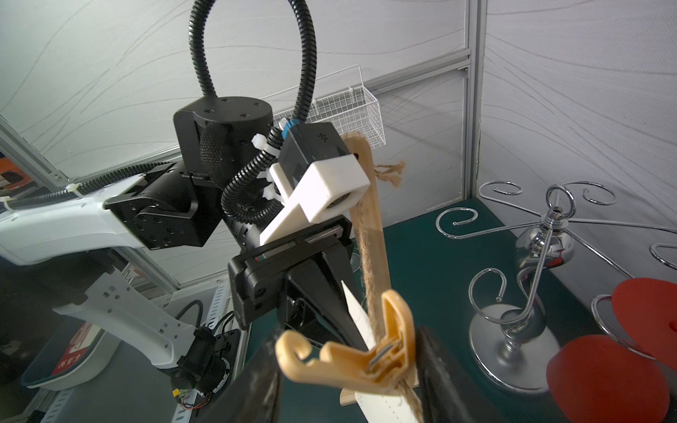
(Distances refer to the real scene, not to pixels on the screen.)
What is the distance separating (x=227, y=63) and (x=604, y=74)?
633 mm

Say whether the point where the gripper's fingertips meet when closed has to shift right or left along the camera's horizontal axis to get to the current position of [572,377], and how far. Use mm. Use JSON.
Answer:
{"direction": "right", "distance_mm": 255}

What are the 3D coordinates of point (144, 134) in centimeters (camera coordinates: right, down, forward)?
(-45.2, -15.1, 53.2)

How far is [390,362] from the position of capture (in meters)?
0.085

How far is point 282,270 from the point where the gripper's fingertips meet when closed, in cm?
7.6

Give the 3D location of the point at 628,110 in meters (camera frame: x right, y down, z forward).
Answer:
(0.372, -0.118, 0.312)

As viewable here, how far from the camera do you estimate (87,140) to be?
521 millimetres

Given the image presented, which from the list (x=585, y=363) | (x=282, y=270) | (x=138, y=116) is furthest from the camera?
(x=138, y=116)

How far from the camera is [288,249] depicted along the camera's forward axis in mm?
168

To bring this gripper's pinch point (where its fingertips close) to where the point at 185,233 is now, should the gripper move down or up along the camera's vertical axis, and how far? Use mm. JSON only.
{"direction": "up", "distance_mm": 29}

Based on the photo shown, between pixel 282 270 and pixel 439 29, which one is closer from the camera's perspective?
pixel 282 270

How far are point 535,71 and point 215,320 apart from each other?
910mm

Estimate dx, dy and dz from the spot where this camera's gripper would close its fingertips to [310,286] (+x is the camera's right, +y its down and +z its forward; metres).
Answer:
(-0.024, -0.001, 0.063)

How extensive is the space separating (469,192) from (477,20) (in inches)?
16.89

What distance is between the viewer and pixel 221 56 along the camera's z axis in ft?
1.588

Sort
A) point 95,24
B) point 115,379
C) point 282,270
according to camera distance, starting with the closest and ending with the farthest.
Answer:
1. point 282,270
2. point 95,24
3. point 115,379

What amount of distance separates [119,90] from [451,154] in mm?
795

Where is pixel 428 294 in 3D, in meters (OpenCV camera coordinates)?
(0.200, 0.200, 0.579)

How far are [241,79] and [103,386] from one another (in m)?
0.777

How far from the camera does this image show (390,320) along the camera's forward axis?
3.33 inches

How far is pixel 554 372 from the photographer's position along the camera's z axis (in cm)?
29.4

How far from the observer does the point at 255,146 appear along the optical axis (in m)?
0.165

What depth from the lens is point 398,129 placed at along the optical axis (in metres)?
0.625

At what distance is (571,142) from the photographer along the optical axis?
1.314 ft

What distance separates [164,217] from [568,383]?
452 millimetres

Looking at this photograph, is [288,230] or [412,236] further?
[412,236]

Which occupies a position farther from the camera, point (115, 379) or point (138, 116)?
point (115, 379)
